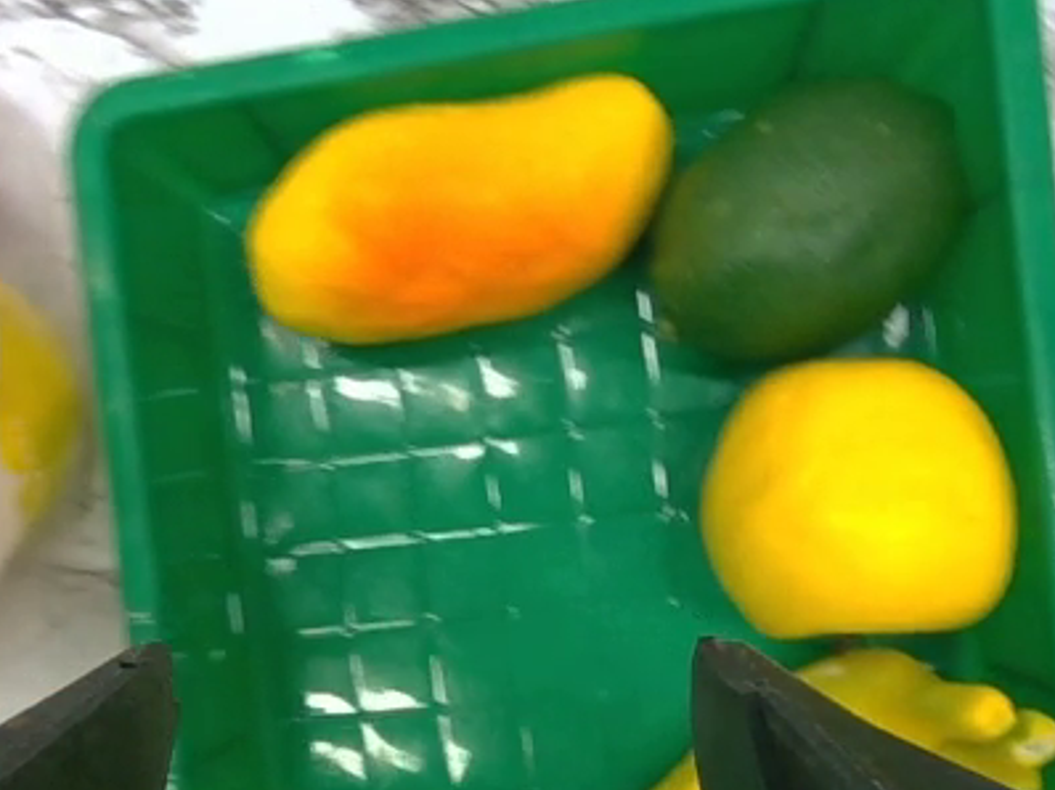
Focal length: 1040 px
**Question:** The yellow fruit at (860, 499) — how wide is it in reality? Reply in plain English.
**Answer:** 2.8 inches wide.

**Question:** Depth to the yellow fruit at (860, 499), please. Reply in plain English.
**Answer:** It's roughly 9.4 inches from the lens.

